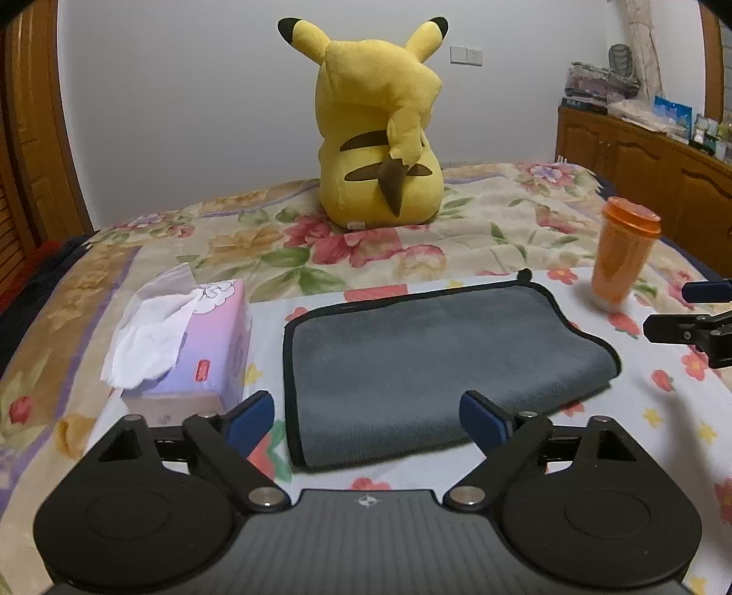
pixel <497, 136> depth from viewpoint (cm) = 150
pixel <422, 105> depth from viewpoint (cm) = 46
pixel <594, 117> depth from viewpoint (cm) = 118
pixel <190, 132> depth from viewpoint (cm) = 120
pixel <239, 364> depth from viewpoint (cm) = 29
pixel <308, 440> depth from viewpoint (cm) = 22
